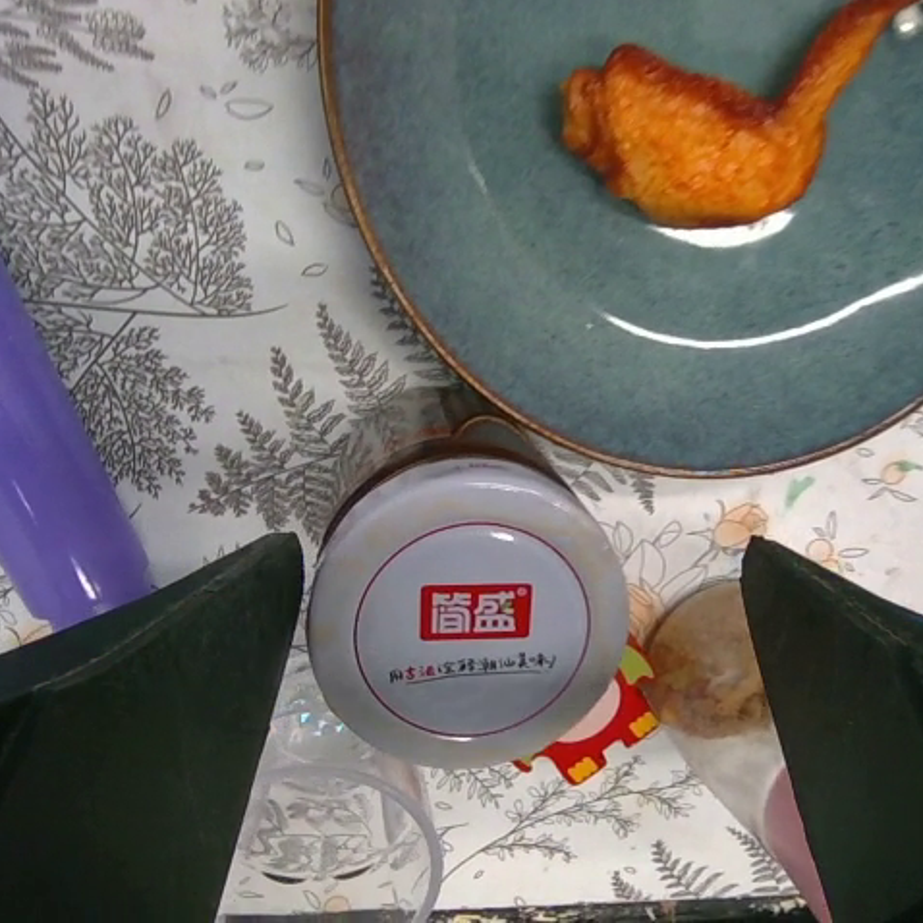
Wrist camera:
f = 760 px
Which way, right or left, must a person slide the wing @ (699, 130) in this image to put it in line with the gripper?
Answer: left
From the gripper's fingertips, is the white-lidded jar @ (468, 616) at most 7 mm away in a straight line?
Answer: no
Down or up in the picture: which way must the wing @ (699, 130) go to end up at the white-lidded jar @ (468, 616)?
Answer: down
